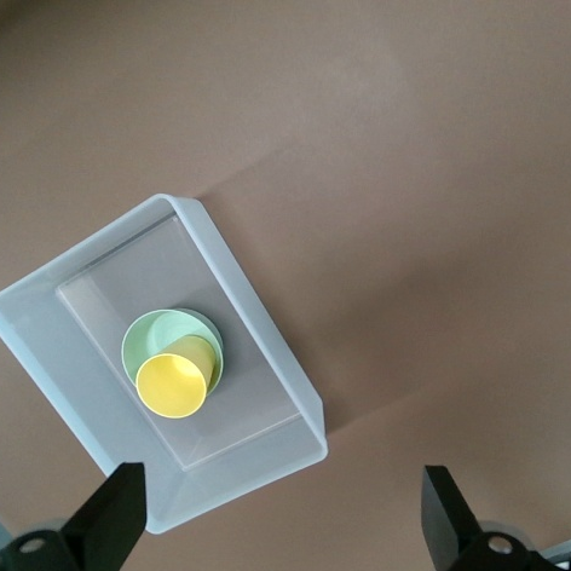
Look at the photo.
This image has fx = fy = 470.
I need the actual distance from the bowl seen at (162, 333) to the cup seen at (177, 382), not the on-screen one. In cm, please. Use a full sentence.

From the bowl seen at (162, 333) to the cup seen at (177, 382) it is 9.2 centimetres.

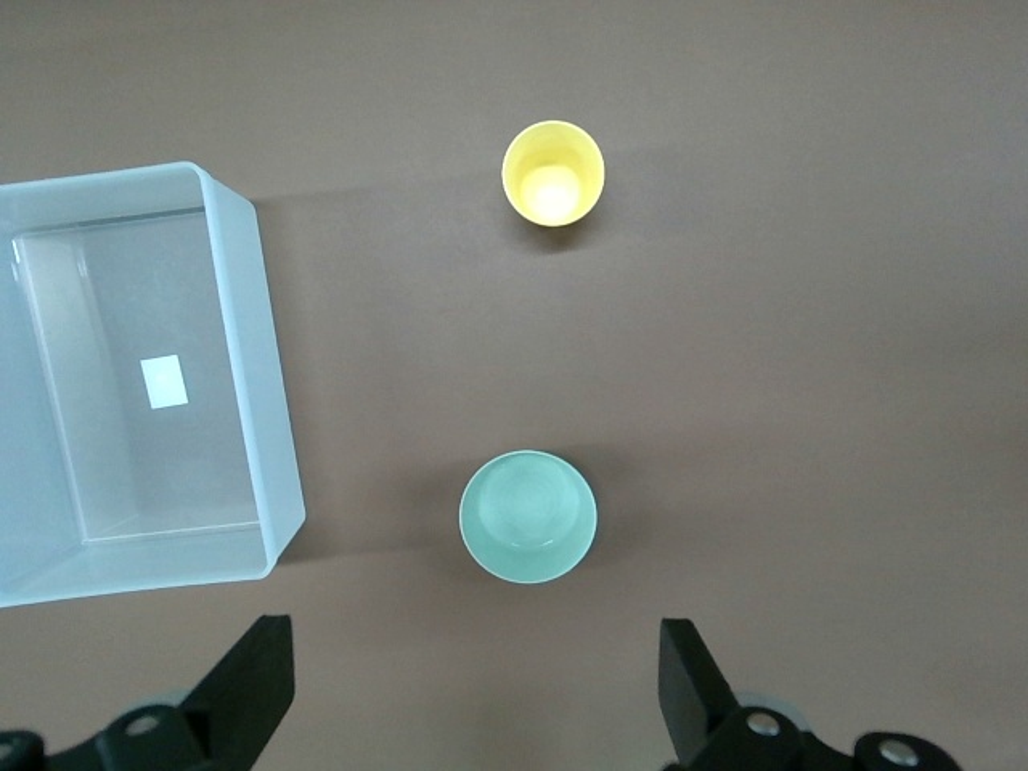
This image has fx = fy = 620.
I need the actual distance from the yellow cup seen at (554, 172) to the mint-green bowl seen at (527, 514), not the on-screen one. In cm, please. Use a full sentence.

From the yellow cup seen at (554, 172) to the mint-green bowl seen at (527, 514) it is 31.0 centimetres.

